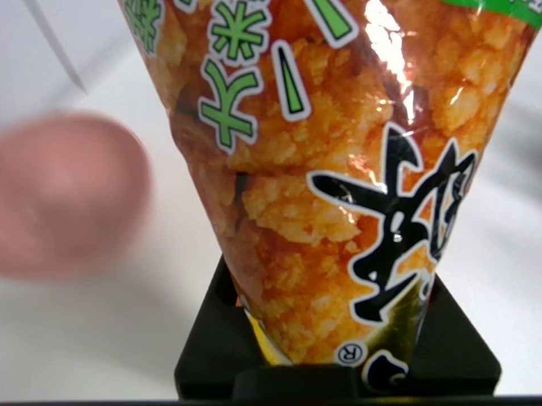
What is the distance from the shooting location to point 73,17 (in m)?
0.41

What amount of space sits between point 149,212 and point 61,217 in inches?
3.17

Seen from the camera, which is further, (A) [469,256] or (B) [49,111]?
(B) [49,111]

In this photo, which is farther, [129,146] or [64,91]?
[64,91]

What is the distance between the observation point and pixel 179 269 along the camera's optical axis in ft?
1.13

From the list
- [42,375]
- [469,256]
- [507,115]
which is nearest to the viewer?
[42,375]

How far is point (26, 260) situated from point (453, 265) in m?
0.39

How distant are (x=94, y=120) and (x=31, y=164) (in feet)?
0.26

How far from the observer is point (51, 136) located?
345 mm

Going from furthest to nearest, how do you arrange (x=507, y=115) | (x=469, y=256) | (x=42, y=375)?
1. (x=507, y=115)
2. (x=469, y=256)
3. (x=42, y=375)

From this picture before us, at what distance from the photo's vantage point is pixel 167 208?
37.4cm

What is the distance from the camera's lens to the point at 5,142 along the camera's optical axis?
0.33 metres

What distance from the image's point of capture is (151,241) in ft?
1.17

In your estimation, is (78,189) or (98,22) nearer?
(78,189)

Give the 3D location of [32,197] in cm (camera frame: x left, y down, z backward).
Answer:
(22.6, -0.5, -35.4)

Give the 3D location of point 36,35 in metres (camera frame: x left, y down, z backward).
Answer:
(0.241, -0.172, -0.386)

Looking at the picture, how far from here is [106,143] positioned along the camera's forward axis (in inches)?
13.43

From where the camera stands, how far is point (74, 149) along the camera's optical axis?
0.35 metres

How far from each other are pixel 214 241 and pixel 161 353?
10.9cm

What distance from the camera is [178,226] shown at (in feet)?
1.20

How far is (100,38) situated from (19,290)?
30.5 centimetres

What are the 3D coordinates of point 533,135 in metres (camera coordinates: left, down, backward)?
(-0.313, -0.080, -0.418)

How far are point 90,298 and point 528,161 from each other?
18.87 inches
